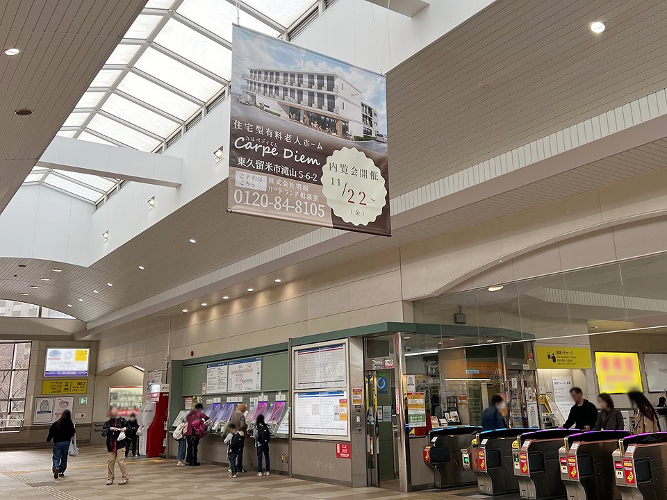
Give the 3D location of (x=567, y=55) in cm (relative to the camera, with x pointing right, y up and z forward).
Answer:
(242, 202, 599)

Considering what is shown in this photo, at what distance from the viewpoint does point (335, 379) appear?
10.7 meters

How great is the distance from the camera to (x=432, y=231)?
10.0 metres

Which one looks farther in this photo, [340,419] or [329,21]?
[340,419]

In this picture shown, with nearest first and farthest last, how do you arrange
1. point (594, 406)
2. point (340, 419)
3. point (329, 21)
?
point (329, 21), point (594, 406), point (340, 419)

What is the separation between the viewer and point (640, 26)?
550cm

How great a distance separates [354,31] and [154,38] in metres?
4.31

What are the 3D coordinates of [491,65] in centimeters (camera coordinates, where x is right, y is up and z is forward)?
(171, 199, 627)

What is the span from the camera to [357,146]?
525 centimetres

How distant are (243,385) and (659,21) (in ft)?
38.3

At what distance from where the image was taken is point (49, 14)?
538 cm

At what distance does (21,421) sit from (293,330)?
58.2 feet

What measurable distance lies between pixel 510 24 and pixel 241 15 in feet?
14.7

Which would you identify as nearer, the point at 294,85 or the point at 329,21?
the point at 294,85

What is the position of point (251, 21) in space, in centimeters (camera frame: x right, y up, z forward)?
(-120, 338, 874)

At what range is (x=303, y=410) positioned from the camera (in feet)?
37.5

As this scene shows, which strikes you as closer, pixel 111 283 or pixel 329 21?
pixel 329 21

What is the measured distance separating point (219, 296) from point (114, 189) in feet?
12.7

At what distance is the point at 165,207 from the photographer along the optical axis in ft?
38.6

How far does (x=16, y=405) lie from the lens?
25669 mm

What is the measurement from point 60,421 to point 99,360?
48.0 ft

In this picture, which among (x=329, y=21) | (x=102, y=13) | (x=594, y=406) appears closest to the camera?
(x=102, y=13)

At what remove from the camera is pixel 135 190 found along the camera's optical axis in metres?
13.7
